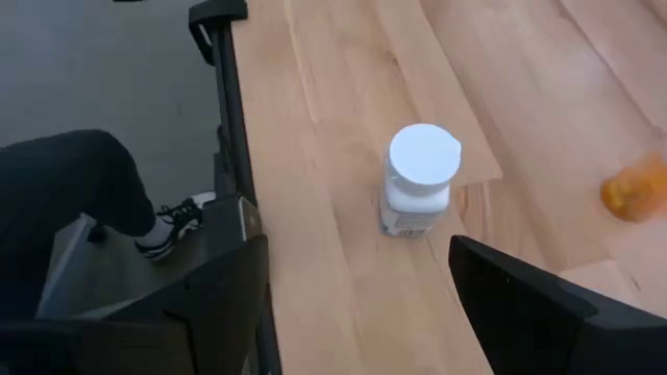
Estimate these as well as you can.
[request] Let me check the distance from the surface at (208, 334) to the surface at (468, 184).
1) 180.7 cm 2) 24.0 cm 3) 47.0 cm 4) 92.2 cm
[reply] 2) 24.0 cm
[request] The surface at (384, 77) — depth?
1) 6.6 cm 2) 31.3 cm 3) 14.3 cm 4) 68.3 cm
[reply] 2) 31.3 cm
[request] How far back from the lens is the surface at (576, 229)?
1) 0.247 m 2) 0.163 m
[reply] 1) 0.247 m
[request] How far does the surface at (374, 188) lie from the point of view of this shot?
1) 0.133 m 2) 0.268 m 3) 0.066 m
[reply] 2) 0.268 m
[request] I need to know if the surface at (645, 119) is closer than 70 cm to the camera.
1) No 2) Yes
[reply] 2) Yes
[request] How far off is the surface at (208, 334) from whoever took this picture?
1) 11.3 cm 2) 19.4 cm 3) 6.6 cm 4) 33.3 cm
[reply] 3) 6.6 cm
